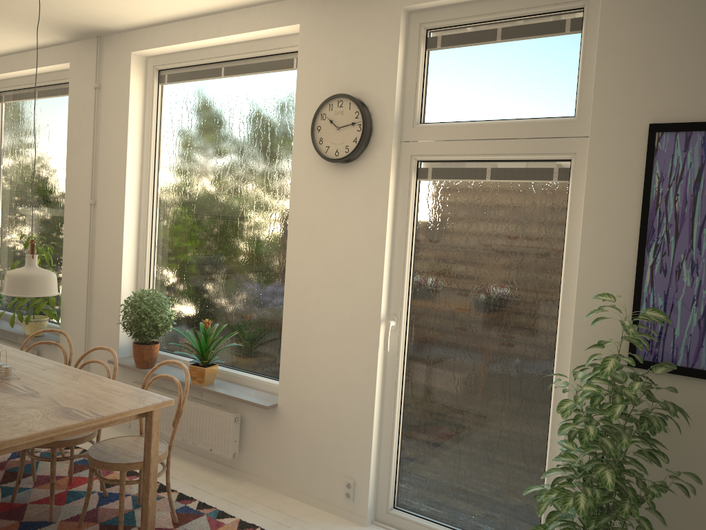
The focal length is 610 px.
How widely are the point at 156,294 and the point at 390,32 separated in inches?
94.5

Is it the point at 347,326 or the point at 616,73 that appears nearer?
the point at 616,73

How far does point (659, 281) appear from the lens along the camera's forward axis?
8.11ft

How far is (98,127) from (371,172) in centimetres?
249

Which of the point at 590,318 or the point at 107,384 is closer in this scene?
the point at 590,318

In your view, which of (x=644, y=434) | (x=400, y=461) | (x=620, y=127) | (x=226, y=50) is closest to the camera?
(x=644, y=434)

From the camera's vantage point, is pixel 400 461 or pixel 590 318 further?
pixel 400 461

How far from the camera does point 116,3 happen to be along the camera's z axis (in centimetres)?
382

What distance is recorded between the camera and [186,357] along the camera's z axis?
4341 millimetres

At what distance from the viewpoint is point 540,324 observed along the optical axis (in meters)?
2.88

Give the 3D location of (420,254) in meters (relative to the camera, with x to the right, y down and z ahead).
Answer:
(0.36, -0.03, 3.23)

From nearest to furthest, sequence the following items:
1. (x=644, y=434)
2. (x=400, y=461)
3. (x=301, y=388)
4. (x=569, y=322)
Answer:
1. (x=644, y=434)
2. (x=569, y=322)
3. (x=400, y=461)
4. (x=301, y=388)

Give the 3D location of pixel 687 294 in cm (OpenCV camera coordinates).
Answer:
(132, 13, 242)

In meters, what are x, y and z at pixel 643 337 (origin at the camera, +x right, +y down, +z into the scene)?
(1.19, 0.31, 2.51)

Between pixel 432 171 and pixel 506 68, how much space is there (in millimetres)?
611

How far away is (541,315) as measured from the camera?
2.88m

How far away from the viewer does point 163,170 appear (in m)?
4.46

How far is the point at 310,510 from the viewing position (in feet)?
11.3

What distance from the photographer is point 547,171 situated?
2851mm

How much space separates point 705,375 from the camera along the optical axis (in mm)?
2381

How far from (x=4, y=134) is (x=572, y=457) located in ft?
18.6

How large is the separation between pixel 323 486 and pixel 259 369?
0.88 m

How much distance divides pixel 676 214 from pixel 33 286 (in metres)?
2.67
